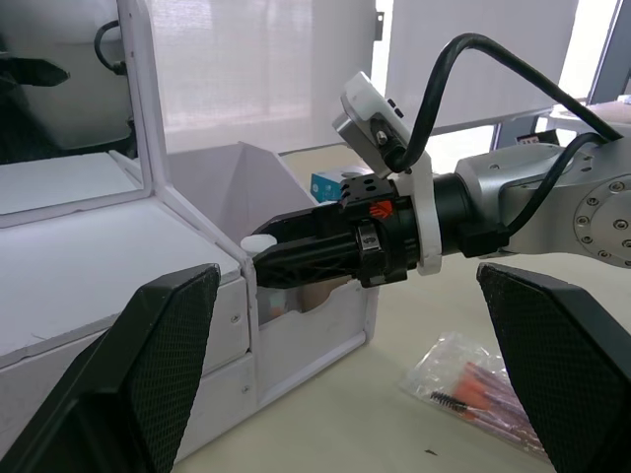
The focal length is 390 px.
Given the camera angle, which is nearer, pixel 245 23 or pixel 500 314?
pixel 500 314

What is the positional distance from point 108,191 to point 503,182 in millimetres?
253

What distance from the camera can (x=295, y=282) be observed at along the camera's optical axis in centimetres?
22.4

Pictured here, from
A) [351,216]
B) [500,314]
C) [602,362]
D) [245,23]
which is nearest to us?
[602,362]

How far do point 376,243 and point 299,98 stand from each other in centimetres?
82.2

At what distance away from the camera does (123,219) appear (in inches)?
9.96

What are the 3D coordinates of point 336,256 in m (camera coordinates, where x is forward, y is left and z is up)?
(0.210, -0.012, -0.012)

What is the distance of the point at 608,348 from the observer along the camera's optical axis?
6.1 cm

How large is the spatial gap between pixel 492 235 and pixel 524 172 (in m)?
0.038

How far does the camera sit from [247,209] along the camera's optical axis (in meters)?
0.382

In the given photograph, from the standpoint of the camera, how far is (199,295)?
0.085m

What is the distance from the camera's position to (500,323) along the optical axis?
92 mm

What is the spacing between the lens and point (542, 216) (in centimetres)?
20.5

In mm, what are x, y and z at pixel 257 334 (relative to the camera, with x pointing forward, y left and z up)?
(230, 33, -60)

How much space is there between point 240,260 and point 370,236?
0.072 meters

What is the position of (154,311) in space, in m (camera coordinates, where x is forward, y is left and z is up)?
(0.069, 0.028, -0.014)

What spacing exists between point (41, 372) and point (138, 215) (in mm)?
125

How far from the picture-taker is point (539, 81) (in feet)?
0.646

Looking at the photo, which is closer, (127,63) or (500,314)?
(500,314)

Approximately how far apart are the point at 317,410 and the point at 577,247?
7.53 inches

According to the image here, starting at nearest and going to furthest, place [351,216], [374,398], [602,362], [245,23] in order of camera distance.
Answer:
[602,362]
[351,216]
[374,398]
[245,23]

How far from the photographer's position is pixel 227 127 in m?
0.856

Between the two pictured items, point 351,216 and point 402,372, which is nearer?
point 351,216
